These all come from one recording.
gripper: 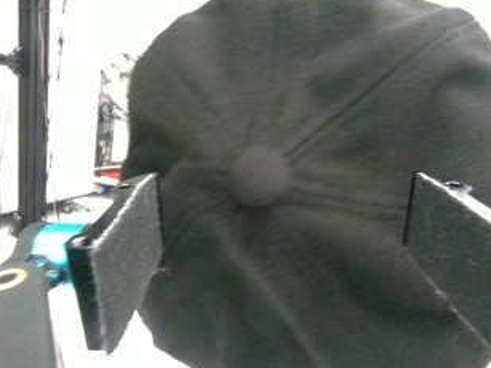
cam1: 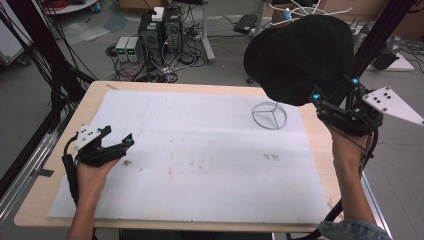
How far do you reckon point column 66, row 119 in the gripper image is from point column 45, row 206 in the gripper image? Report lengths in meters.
Approximately 1.00 m
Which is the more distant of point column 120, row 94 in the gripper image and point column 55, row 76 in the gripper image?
Point column 120, row 94 in the gripper image
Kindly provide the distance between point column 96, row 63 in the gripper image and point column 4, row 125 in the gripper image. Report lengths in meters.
Approximately 1.16 m
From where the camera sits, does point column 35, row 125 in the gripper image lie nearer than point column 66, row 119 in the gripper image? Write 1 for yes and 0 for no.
1
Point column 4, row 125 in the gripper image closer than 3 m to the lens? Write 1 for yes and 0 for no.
1
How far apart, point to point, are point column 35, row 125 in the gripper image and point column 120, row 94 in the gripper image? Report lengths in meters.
Approximately 1.44 m
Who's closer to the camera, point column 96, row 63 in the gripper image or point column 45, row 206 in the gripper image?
Point column 45, row 206 in the gripper image
